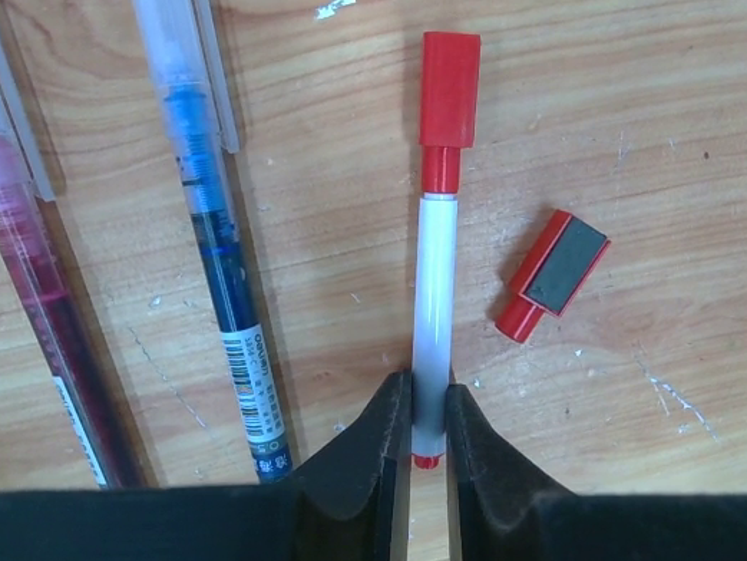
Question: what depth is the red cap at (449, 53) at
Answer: About 117mm.

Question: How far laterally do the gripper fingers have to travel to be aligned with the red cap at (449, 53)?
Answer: 4mm right.

